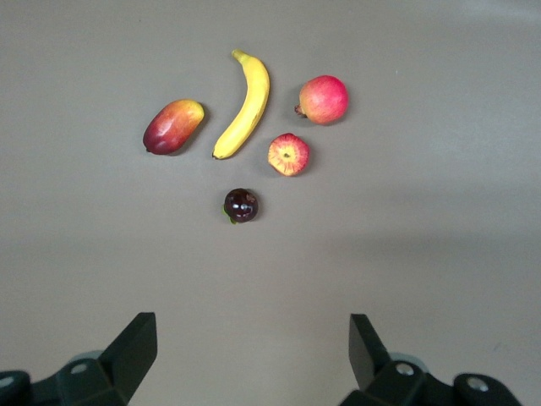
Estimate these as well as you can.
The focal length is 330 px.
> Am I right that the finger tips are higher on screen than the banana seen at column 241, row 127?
No.
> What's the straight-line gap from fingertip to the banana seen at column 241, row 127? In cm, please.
The gap between the jaw tips and the banana seen at column 241, row 127 is about 43.9 cm.
